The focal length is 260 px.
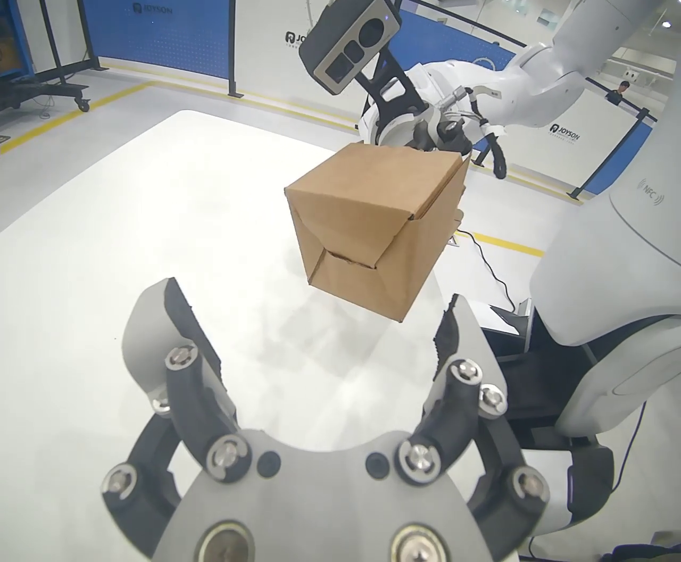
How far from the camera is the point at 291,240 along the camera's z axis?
1.304ft

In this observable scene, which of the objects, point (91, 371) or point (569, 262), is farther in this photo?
point (569, 262)

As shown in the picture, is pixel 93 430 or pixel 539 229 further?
pixel 539 229

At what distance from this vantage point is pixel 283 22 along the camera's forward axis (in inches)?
86.41

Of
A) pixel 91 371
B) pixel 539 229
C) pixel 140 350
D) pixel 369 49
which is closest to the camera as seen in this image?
pixel 140 350

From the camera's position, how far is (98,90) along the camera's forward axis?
2098 mm

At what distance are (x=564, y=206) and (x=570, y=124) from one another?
90.7 centimetres

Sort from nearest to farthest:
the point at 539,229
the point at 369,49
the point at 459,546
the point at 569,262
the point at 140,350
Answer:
the point at 459,546, the point at 140,350, the point at 369,49, the point at 569,262, the point at 539,229

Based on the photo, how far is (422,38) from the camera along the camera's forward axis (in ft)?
7.18

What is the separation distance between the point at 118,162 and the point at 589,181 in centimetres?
466.7

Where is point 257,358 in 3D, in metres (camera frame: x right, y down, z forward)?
(-0.070, 0.075, 0.261)

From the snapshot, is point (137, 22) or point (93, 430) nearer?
point (93, 430)

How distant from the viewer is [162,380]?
0.257 feet

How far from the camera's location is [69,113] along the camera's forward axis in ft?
5.70

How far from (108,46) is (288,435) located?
4.07 m

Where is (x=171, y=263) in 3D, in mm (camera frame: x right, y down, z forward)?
(-190, -27, 309)

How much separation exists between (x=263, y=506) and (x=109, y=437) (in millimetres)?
218

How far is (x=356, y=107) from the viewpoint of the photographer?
2694 mm

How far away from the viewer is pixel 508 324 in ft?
2.47

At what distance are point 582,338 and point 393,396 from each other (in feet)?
0.99

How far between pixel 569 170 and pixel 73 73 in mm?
5656

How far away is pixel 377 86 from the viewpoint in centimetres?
22.2

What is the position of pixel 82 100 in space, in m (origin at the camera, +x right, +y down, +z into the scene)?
(-1.850, -1.410, 1.747)
